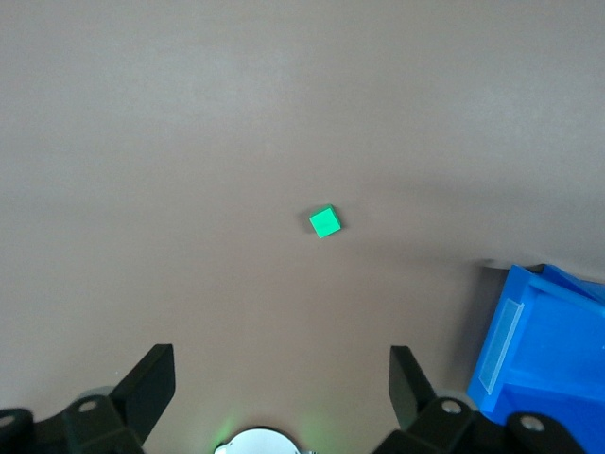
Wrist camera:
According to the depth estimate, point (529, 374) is 58.6 centimeters from the camera.
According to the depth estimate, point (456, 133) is 51.3 centimeters from the camera.
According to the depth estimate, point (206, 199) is 55.9 centimeters from the camera.
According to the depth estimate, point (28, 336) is 64.2 centimeters from the camera.
